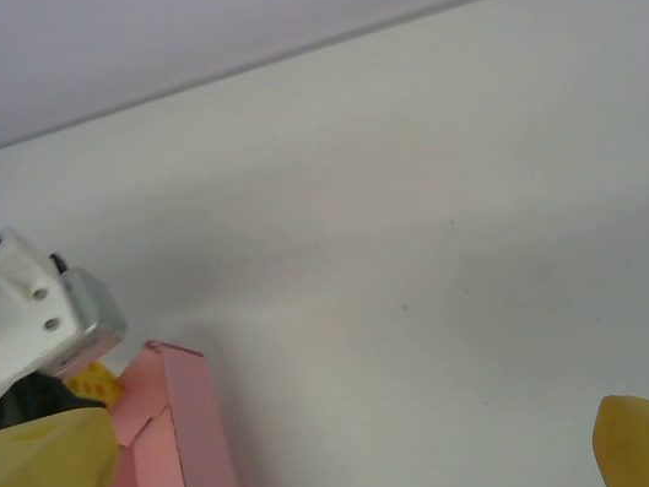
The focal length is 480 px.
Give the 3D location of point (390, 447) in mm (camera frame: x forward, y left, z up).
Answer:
(287, -40, -122)

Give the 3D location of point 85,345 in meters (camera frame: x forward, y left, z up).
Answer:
(0.216, 0.106, -0.045)

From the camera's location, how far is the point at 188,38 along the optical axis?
571 millimetres

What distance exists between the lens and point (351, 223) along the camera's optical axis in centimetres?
38.6

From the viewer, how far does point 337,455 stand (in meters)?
0.297

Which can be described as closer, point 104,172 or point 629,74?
point 629,74

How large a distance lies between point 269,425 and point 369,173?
0.213 metres

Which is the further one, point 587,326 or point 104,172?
point 104,172

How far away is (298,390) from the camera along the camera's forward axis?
12.96 inches

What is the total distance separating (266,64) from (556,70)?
1.082ft

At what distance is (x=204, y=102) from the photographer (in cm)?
56.7

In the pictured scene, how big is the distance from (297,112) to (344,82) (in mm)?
56

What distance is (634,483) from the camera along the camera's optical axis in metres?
0.080

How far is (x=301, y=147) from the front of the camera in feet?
1.499

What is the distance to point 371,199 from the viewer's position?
15.40 inches

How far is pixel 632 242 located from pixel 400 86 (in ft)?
0.813

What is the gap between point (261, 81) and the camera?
0.542 metres

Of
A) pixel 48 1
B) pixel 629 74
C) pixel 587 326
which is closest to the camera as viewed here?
pixel 587 326

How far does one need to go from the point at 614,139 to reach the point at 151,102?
52.3 cm

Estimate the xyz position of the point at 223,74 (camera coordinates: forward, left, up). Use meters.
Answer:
(0.605, 0.126, 0.213)

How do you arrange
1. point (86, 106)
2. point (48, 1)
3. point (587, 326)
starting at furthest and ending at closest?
point (86, 106)
point (48, 1)
point (587, 326)

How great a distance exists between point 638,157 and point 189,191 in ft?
1.282

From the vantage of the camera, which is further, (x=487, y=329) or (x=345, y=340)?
(x=345, y=340)
